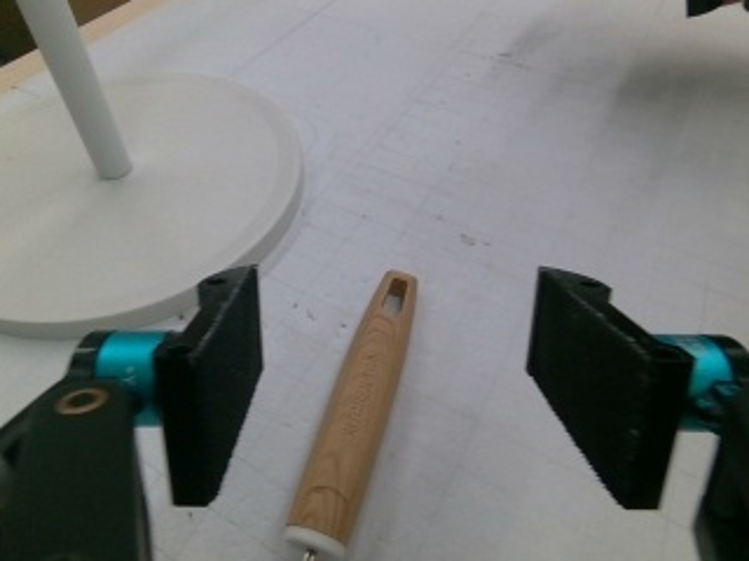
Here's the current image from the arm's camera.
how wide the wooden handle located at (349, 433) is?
roughly 2.2 centimeters
